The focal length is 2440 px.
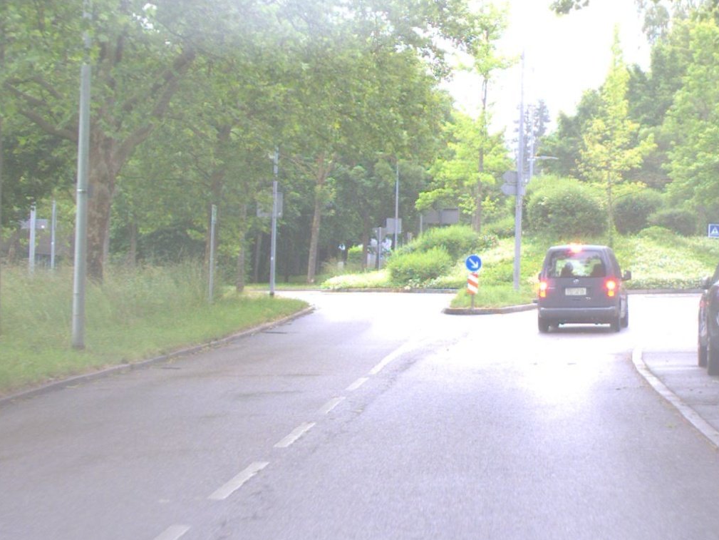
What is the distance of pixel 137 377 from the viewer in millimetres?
30535

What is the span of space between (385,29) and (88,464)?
35662 mm

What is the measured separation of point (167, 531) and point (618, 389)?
14.1 m

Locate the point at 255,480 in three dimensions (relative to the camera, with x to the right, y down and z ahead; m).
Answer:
(-0.72, 1.44, 16.86)

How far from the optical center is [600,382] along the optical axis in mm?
28651

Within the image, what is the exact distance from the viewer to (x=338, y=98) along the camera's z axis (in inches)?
2138

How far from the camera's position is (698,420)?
22.2m

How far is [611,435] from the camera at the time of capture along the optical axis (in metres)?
20.4

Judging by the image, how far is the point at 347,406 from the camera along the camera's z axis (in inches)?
972

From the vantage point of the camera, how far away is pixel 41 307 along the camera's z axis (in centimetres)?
4102

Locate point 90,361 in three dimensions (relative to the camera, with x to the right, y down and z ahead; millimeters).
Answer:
(-3349, 1130, 30520)

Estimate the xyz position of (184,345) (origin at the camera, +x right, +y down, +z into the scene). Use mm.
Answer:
(-2702, 1165, 37868)

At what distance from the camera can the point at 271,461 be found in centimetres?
1805

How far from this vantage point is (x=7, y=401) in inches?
987

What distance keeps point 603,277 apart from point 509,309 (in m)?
10.5
